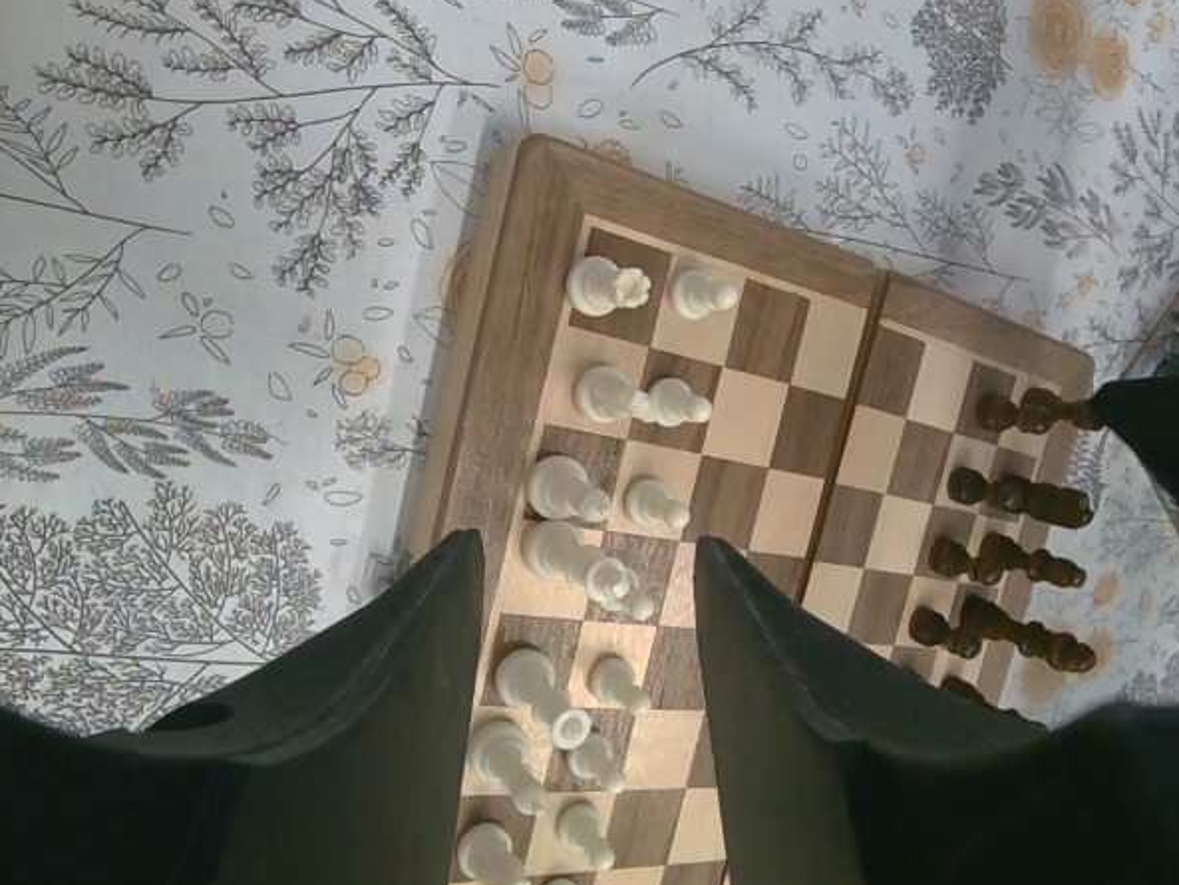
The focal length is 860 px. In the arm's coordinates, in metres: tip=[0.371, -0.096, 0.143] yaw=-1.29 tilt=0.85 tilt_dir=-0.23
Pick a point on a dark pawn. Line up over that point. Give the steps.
Dark pawn: pixel (931, 629)
Going straight down, the gripper lands at: (388, 444)
Error right in the picture ~ 0.215 m
Error up in the picture ~ -0.090 m
Picture right, in the arm's axes = (cos(yaw), sin(yaw)) = (cos(-1.29), sin(-1.29)) = (0.277, -0.961)
Picture up, in the arm's axes = (-sin(yaw), cos(yaw)) = (0.961, 0.277)
Move = error right * picture right + error up * picture up = 0.215 * (0.277, -0.961) + (-0.090) * (0.961, 0.277) = (-0.027, -0.232) m
New position = tip + move = (0.371, -0.096) + (-0.027, -0.232) = (0.344, -0.328) m
Distance to move = sqrt((-0.027)**2 + (-0.232)**2) = 0.234 m
Lined up to begin with (within 0.02 m)? 0.234 >= 0.02, so no
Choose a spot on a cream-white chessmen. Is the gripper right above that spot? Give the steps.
Cream-white chessmen: pixel (603, 287)
Going straight down, the gripper lands at: (388, 444)
Error right in the picture ~ 0.056 m
Error up in the picture ~ 0.048 m
Picture right, in the arm's axes = (cos(yaw), sin(yaw)) = (cos(-1.29), sin(-1.29)) = (0.277, -0.961)
Picture up, in the arm's axes = (-sin(yaw), cos(yaw)) = (0.961, 0.277)
Move = error right * picture right + error up * picture up = 0.056 * (0.277, -0.961) + 0.048 * (0.961, 0.277) = (0.062, -0.041) m
New position = tip + move = (0.371, -0.096) + (0.062, -0.041) = (0.433, -0.137) m
Distance to move = sqrt(0.062**2 + (-0.041)**2) = 0.074 m
Lined up (within 0.02 m)? 0.074 >= 0.02, so no
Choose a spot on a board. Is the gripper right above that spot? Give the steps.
Board: pixel (778, 356)
Going straight down, the gripper lands at: (388, 444)
Error right in the picture ~ 0.131 m
Error up in the picture ~ 0.026 m
Picture right, in the arm's axes = (cos(yaw), sin(yaw)) = (cos(-1.29), sin(-1.29)) = (0.277, -0.961)
Picture up, in the arm's axes = (-sin(yaw), cos(yaw)) = (0.961, 0.277)
Move = error right * picture right + error up * picture up = 0.131 * (0.277, -0.961) + 0.026 * (0.961, 0.277) = (0.061, -0.119) m
New position = tip + move = (0.371, -0.096) + (0.061, -0.119) = (0.432, -0.215) m
Distance to move = sqrt(0.061**2 + (-0.119)**2) = 0.134 m
Lined up (within 0.02 m)? 0.134 >= 0.02, so no
